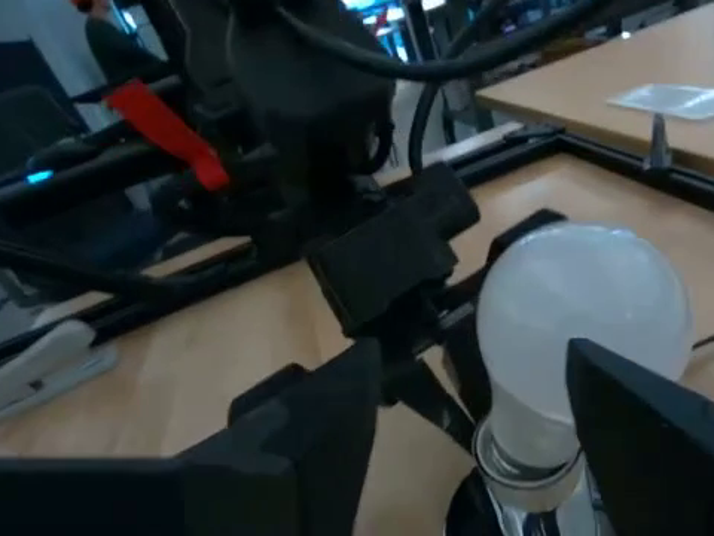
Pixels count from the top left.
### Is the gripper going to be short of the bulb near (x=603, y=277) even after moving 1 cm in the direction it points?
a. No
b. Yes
b

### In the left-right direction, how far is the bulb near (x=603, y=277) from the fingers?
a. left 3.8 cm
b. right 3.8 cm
b

